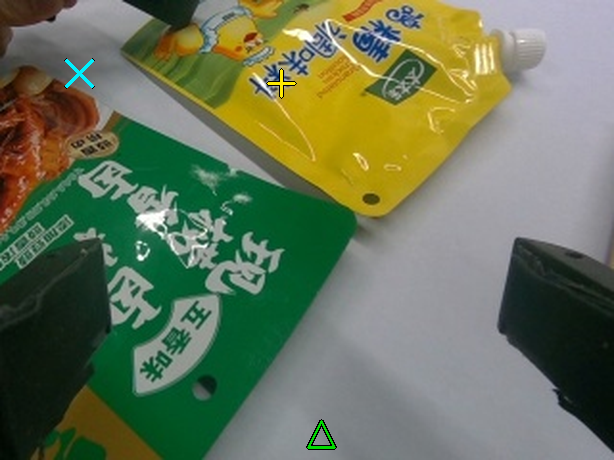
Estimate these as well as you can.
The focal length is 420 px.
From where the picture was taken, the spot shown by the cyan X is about 24.1 centimeters away.
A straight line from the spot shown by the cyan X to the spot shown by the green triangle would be 24.0 centimeters long.
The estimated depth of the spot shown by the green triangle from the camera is 13.6 centimeters.
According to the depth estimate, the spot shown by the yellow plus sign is 20.8 centimeters from the camera.
